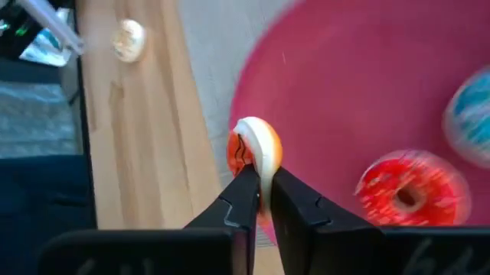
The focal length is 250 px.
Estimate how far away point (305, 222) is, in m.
0.063
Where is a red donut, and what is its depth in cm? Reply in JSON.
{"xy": [412, 194], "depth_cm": 12.7}
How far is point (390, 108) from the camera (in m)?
0.154
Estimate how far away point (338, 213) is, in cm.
6.5
